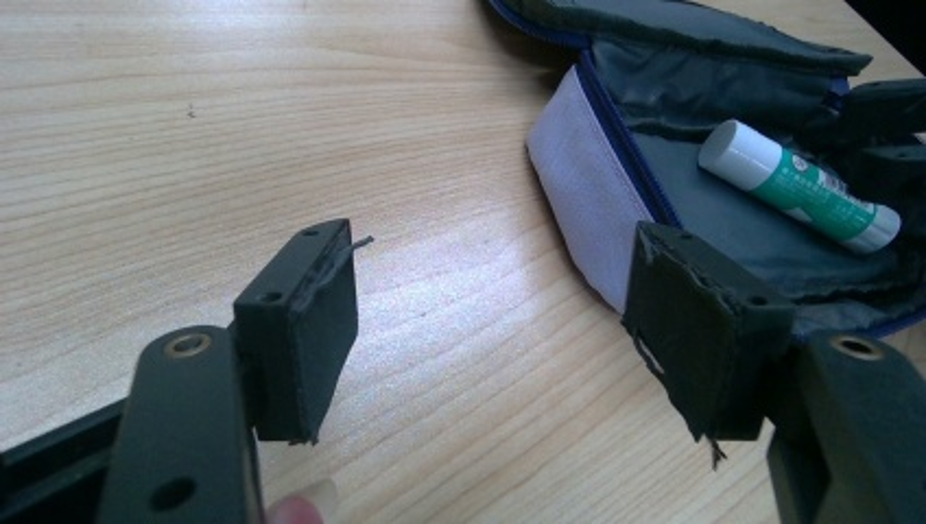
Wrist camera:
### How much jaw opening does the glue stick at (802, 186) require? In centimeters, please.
About 2.5cm.

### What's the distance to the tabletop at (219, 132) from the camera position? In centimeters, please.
About 15.9cm.

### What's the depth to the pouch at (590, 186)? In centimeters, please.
About 17.1cm.

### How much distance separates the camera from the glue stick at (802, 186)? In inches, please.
About 8.7in.

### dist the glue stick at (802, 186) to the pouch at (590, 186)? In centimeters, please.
About 12.5cm.

